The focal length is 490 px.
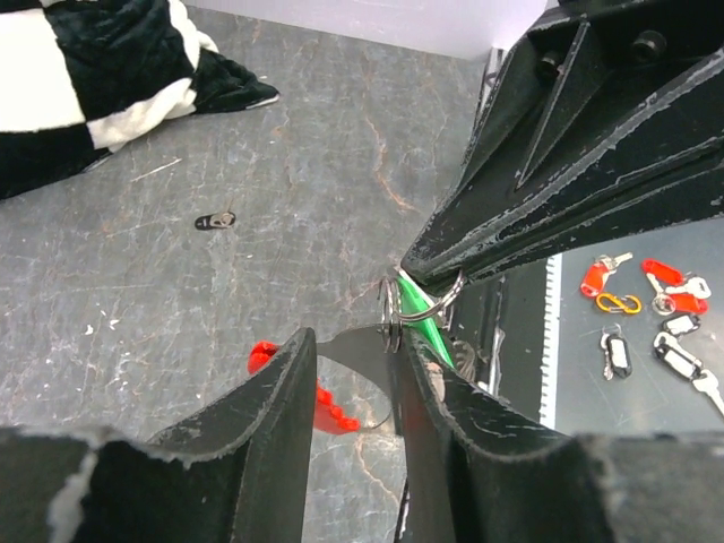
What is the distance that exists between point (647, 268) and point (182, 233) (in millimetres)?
556

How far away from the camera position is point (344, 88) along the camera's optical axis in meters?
0.742

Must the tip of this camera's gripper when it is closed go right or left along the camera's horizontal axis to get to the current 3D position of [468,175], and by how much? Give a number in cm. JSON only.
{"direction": "right", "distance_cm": 3.4}

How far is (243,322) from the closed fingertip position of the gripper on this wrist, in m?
0.392

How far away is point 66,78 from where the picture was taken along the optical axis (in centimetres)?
52.8

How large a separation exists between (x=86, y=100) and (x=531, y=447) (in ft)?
2.045

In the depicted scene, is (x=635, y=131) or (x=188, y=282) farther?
(x=188, y=282)

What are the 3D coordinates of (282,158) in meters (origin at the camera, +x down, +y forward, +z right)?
(-0.150, 0.654, -0.107)

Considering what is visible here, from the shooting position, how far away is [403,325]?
0.465ft

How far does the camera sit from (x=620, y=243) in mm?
604

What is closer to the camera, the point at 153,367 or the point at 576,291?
the point at 153,367

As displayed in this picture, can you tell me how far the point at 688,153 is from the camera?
3.99 inches

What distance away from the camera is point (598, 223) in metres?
0.117

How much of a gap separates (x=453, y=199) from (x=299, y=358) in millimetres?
65

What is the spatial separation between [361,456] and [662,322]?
0.369 meters

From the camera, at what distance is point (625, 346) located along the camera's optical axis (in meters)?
0.520

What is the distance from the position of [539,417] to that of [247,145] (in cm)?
49.3

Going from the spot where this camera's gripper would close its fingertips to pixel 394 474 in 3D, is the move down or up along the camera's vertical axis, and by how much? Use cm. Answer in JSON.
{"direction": "down", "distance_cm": 16.7}

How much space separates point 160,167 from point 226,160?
3.36 inches

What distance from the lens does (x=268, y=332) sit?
51.6 cm

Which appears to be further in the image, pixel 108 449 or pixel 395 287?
pixel 395 287

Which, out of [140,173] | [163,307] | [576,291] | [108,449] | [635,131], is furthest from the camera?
[140,173]

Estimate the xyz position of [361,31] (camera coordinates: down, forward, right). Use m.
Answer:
(-0.409, 0.831, -0.001)

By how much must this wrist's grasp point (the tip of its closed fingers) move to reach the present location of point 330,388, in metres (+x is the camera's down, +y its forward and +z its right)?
(0.097, 0.338, -0.029)

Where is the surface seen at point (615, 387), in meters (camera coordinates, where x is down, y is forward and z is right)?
(0.120, 0.501, 0.262)

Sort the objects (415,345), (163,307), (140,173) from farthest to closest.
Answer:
(140,173)
(163,307)
(415,345)

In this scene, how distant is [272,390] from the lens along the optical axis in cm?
9.5
